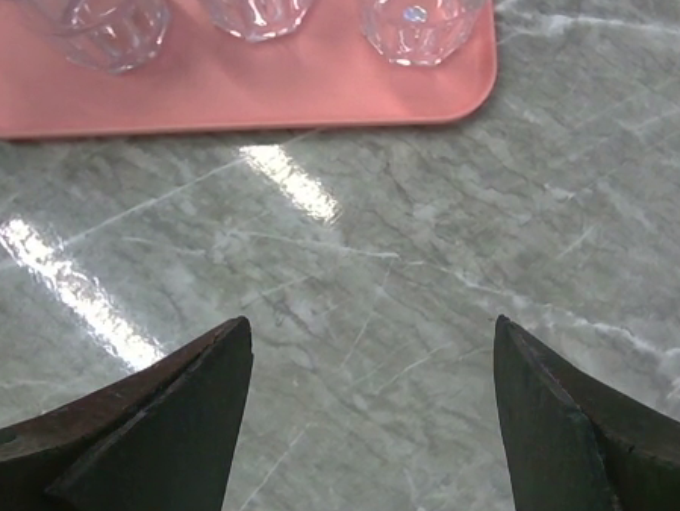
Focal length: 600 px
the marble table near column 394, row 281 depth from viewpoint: 32.6cm
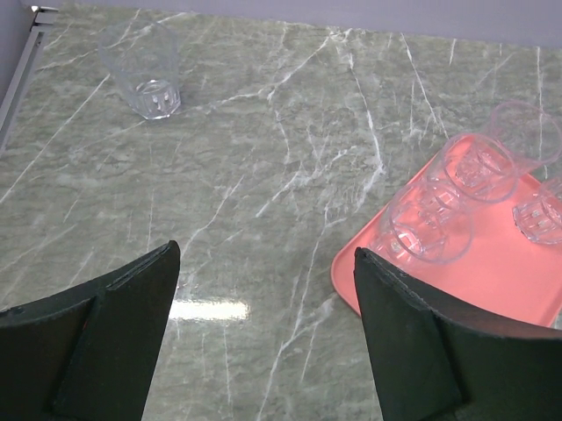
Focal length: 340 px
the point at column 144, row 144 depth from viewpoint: 43.2cm
